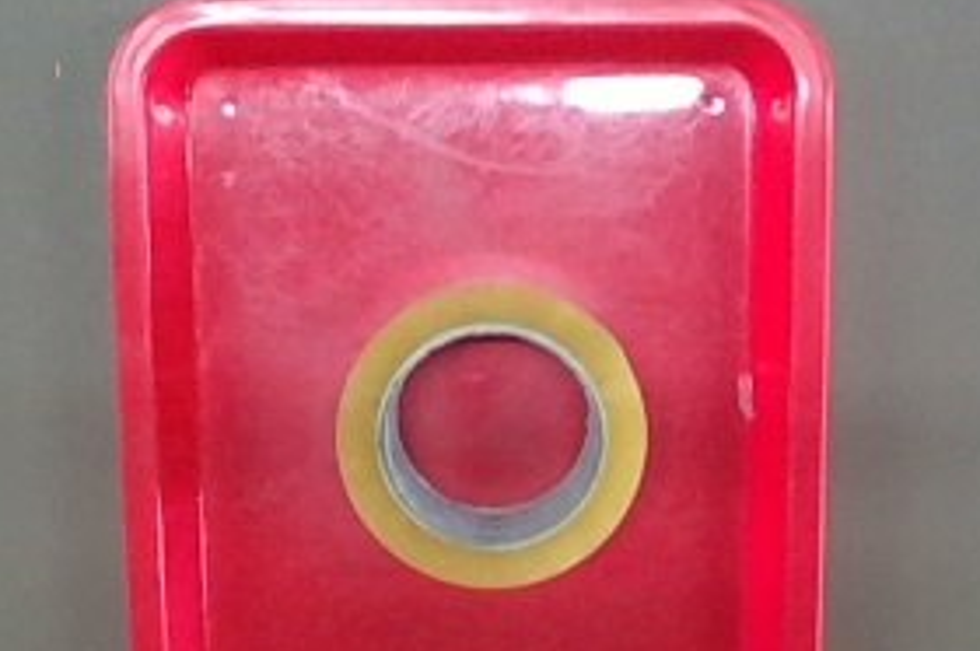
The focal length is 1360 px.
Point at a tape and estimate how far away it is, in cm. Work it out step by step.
Position in the image: (481, 547)
Opposite edges: (337, 435), (645, 435)
Span in the image = 645 - 337 = 308 px
True span ~ 11.1 cm
Distance from the camera = focal length * true span / span in the image = 1360 * 11.1 / 308 = 49.0 cm
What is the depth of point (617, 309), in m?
0.532
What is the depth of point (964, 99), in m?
0.522
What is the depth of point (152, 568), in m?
0.514
